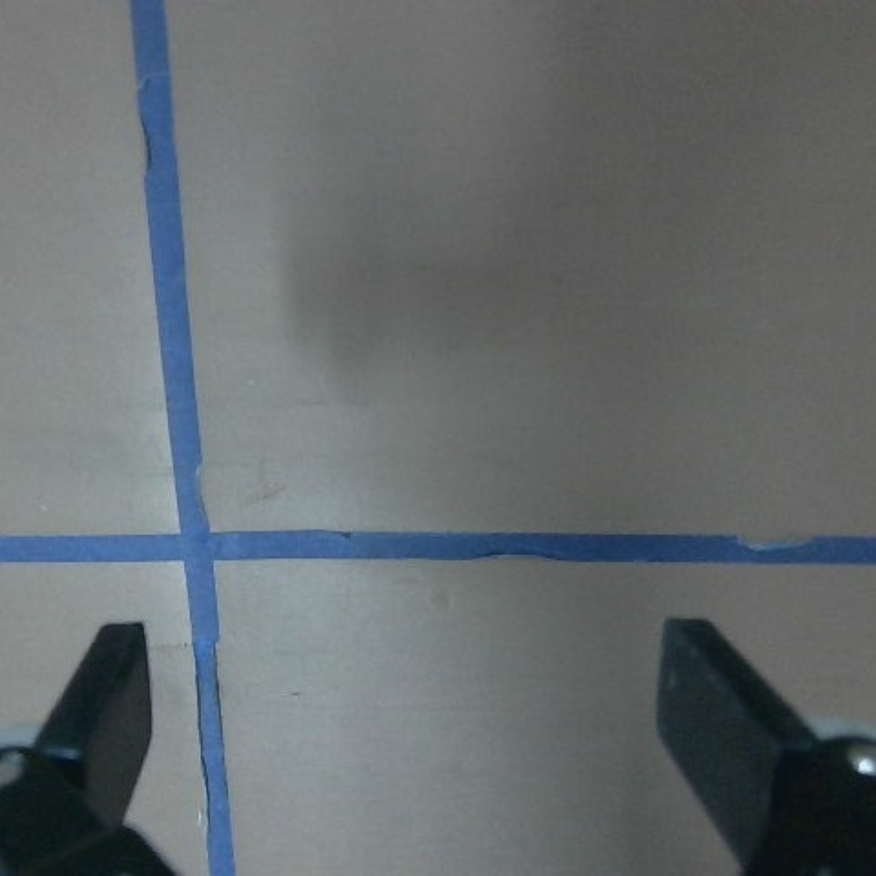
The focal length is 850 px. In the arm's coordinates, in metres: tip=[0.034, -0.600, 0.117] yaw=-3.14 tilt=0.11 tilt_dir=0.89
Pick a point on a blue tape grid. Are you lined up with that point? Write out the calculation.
Blue tape grid: at (199, 548)
Going straight down, the gripper lands at: (410, 449)
Gap right in the picture ≈ -0.071 m
Gap up in the picture ≈ -0.036 m
Picture right, in the arm's axes = (cos(yaw), sin(yaw)) = (cos(-3.14), sin(-3.14)) = (-1.000, -0.002)
Picture up, in the arm's axes = (-sin(yaw), cos(yaw)) = (0.002, -1.000)
Move = gap right · picture right + gap up · picture up = -0.071 · (-1.000, -0.002) + (-0.036) · (0.002, -1.000) = (0.071, 0.036) m
New position = tip + move = (0.034, -0.600) + (0.071, 0.036) = (0.105, -0.564) m
Distance to move = √(0.071² + 0.036²) = 0.080 m
Lined up (within 0.02 m)? 0.080 ≥ 0.02, so no
